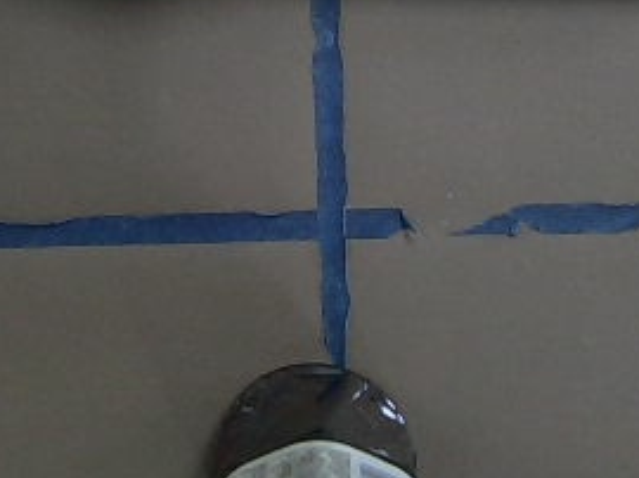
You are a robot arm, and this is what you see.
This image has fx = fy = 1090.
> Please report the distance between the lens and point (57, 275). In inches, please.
about 14.2 inches
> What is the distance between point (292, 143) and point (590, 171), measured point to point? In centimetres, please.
about 9.8 centimetres
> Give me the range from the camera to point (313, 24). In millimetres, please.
about 356 millimetres
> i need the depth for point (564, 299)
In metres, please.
about 0.366 metres
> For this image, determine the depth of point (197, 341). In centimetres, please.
about 36.3 centimetres
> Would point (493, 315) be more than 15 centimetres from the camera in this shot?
yes
